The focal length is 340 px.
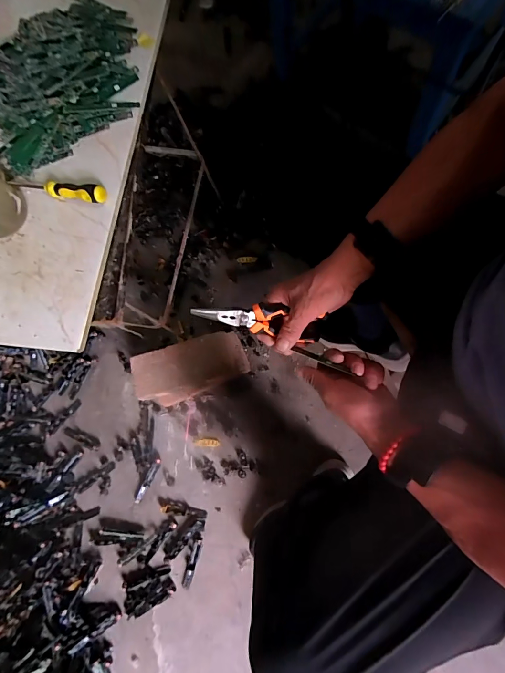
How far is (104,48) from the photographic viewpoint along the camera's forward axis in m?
0.50

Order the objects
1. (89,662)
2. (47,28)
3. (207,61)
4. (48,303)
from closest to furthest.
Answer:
(48,303), (47,28), (89,662), (207,61)

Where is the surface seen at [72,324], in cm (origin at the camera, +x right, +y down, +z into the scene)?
(-20.6, -1.5, 43.4)

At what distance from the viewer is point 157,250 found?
36.87 inches

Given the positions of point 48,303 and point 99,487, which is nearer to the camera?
point 48,303

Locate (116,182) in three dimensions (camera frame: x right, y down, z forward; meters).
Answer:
(-0.172, -0.202, 0.470)

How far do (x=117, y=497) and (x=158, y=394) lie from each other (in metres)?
0.25

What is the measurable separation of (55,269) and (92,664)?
0.76 metres

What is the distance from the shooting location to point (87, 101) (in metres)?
0.49

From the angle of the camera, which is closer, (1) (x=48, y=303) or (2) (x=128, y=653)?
(1) (x=48, y=303)

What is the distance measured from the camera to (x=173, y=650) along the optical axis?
2.327 feet

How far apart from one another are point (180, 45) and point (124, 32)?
55.9cm

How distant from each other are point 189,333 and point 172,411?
0.621ft

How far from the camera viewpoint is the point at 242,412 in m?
0.80

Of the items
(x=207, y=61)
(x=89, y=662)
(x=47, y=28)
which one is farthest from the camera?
(x=207, y=61)

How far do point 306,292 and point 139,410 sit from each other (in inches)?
24.10

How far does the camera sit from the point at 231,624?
2.301ft

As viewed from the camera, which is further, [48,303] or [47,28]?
[47,28]

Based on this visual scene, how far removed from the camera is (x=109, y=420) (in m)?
0.86

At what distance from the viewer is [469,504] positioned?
0.898 ft

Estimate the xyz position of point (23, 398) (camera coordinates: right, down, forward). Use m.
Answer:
(-0.532, 0.146, 0.891)

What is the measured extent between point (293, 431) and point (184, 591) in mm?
384

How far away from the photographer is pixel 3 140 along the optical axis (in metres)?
0.51
